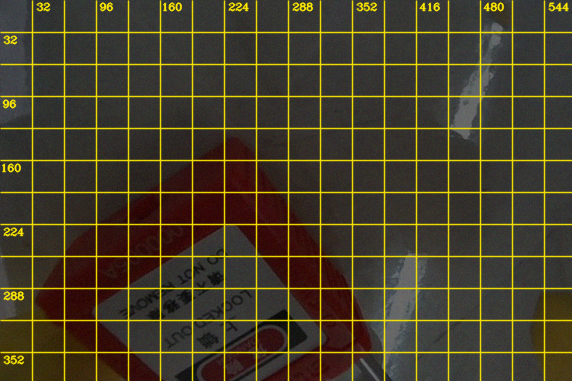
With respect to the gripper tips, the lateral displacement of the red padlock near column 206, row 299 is 2.0 cm left.
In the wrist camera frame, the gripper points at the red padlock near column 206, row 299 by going up.
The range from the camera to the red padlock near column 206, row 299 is 7.1 cm.
